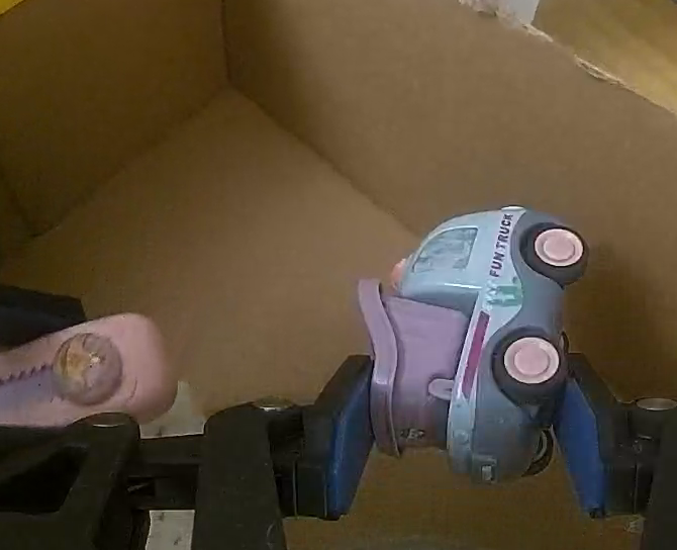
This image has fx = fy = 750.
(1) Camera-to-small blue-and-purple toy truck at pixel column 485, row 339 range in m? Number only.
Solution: 0.137
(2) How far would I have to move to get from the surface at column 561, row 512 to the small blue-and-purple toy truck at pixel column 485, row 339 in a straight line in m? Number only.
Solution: 0.109
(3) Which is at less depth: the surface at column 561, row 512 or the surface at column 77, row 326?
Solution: surface at column 77, row 326
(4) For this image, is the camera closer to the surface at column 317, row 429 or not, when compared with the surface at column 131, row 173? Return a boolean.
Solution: true
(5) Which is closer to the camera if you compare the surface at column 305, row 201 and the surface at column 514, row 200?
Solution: surface at column 514, row 200
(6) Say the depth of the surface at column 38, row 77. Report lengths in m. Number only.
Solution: 0.200
